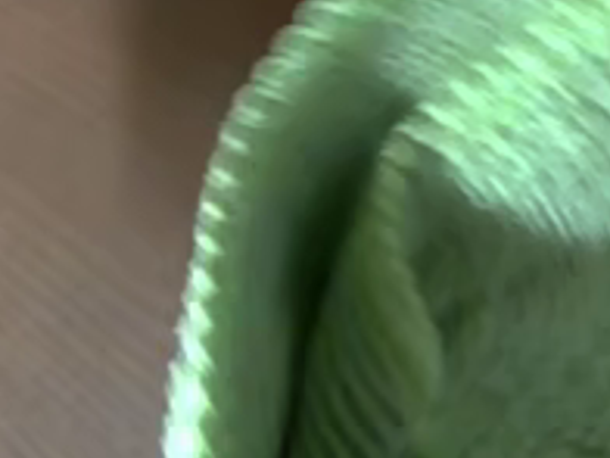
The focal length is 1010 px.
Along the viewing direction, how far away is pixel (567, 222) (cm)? 13.7 centimeters
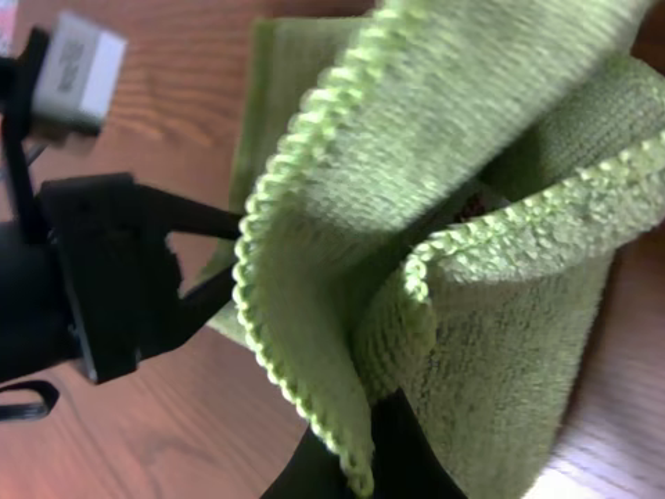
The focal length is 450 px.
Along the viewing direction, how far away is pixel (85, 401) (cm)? 38.3 centimeters
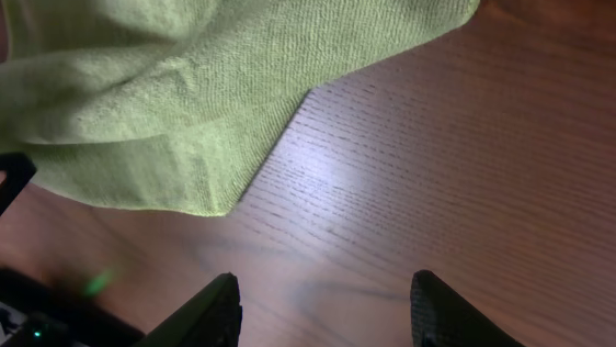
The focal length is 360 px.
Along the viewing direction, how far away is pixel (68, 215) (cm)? 32.8 centimeters
